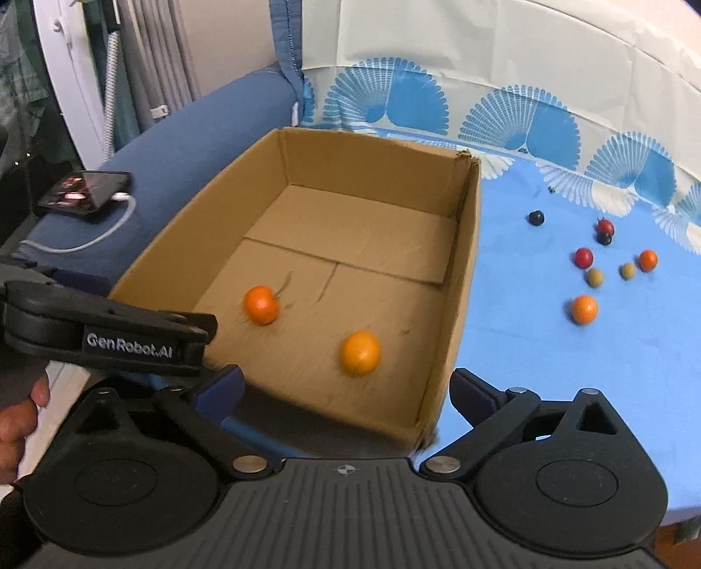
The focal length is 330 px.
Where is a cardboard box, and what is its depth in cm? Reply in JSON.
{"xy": [368, 224], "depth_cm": 43.3}
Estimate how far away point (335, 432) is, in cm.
19.6
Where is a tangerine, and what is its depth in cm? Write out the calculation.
Position in the image: (361, 350)
Endpoints: (360, 331), (360, 375)
Apparent size = 375 − 331 = 44 px
Physical size ≈ 4.0 cm
Depth = focal length × physical size ÷ apparent size = 330 × 4.0 ÷ 44 = 30.0 cm
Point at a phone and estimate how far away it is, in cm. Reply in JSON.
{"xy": [81, 192], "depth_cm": 28.7}
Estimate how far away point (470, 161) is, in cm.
36.0
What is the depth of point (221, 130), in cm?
44.3
